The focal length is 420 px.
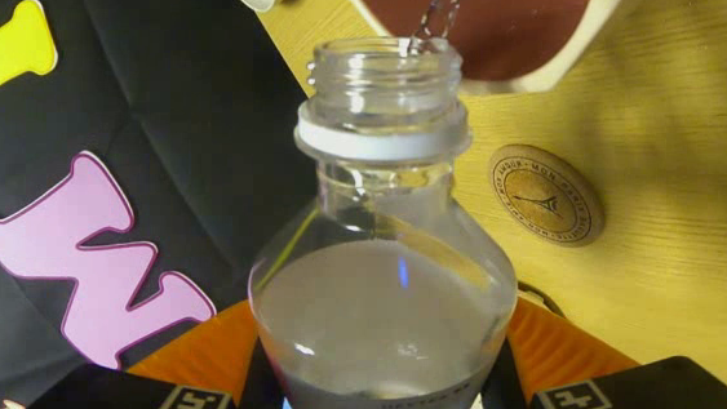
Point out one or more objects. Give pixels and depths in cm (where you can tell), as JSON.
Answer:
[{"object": "clear plastic bottle", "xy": [381, 283]}, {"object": "round wooden coaster", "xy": [544, 194], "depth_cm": 30.1}]

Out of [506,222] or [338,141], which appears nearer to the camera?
[338,141]

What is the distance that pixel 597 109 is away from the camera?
210mm

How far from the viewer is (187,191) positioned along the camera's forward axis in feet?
2.021

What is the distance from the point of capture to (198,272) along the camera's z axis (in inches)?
24.96

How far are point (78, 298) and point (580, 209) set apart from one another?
2.370 ft

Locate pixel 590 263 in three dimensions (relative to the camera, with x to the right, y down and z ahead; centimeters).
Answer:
(19.3, 6.8, 32.8)

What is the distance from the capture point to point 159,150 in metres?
0.596

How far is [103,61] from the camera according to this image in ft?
1.814

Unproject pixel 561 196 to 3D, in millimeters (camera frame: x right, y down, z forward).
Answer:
(144, -1, 288)

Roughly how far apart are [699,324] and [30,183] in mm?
874

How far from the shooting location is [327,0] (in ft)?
1.146

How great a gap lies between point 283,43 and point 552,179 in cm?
39.8

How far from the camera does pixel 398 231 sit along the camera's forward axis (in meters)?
0.090

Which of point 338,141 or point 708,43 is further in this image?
point 708,43

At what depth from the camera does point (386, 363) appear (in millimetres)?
86

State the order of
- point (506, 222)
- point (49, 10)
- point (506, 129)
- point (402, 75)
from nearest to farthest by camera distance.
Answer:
1. point (402, 75)
2. point (506, 129)
3. point (506, 222)
4. point (49, 10)

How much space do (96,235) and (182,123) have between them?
0.837 ft
